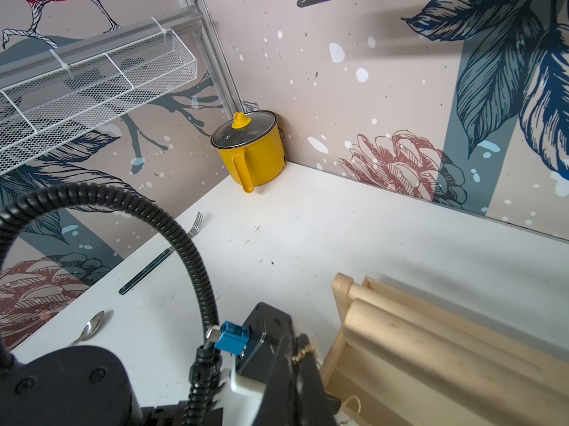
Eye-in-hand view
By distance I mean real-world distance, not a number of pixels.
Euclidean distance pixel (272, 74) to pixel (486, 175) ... 47.5 centimeters
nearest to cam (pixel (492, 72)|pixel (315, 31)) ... pixel (492, 72)
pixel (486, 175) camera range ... 38.2 centimeters
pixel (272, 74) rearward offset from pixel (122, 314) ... 9.9 centimeters
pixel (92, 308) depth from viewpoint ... 49.7 centimeters
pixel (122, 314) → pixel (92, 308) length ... 8.5 centimeters
